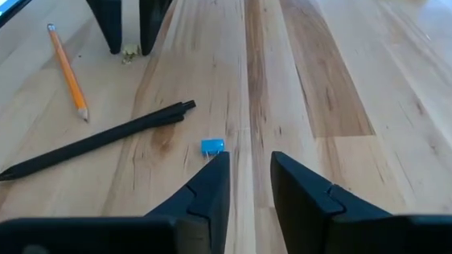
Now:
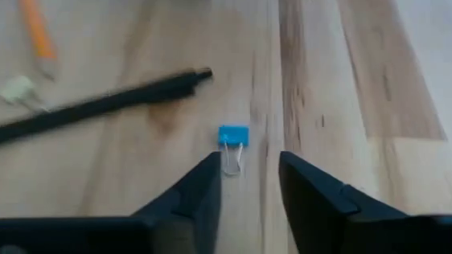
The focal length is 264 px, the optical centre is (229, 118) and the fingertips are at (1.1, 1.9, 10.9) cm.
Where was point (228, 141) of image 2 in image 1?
[208, 151]
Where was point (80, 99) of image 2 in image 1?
[105, 131]
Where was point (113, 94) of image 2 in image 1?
[127, 124]
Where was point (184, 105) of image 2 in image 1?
[177, 128]
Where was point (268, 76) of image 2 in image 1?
[239, 103]
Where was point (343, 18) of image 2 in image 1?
[295, 57]
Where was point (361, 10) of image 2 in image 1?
[309, 49]
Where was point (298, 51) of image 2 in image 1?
[261, 85]
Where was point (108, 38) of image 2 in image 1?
[123, 88]
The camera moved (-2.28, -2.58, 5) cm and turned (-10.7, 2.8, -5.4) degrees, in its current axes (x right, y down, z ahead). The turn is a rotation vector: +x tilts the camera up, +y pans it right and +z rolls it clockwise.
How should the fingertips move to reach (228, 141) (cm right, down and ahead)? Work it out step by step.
In image 1: (208, 151)
Lens distortion: small
With the camera's turn undone = (208, 151) rotated by (10.7, -2.8, 5.4) degrees = (194, 99)
Shift in y = 99 − 141 = -42 px
Pixels from centre = 99 − 118 = -19 px
Depth = (focal length × move down − pixels from centre × move ahead) / shift = (264 × (-2.58) − (-19) × 5) / (-42) = (-681.12 − (-95)) / (-42) = -586.12 / (-42) = 14.0 cm
Right of the camera = (x − centre x) × depth / focal length = (228 − 229) × 14.0 / 264 = -0.1 cm
Down from the camera = (y − centre y) × depth / focal length = (141 − 118) × 14.0 / 264 = 1.2 cm
From the fingertips = (right, down, depth) − fingertips = (-0.1, 1.2, 14.0) − (1.1, 1.9, 10.9) = (-1.2, -0.7, 3.1) cm
Would the fingertips close on that exact spot? no
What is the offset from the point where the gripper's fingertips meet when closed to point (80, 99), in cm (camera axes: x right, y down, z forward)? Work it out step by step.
In image 1: (105, 131)
Lens distortion: small
With the camera's turn undone = (105, 131) rotated by (10.7, -2.8, 5.4) degrees = (89, 68)
Shift in y = 68 − 99 = -31 px
Pixels from centre = 68 − 118 = -50 px
Depth = (focal length × move down − pixels from centre × move ahead) / shift = (264 × (-2.58) − (-50) × 5) / (-31) = (-681.12 − (-250)) / (-31) = -431.12 / (-31) = 13.9 cm
Right of the camera ≈ -8.0 cm
Down from the camera ≈ -1.0 cm
From the fingertips = (right, down, depth) − fingertips = (-8.0, -1.0, 13.9) − (1.1, 1.9, 10.9) = (-9.1, -2.9, 3.0) cm
Would the fingertips close on that exact spot? no
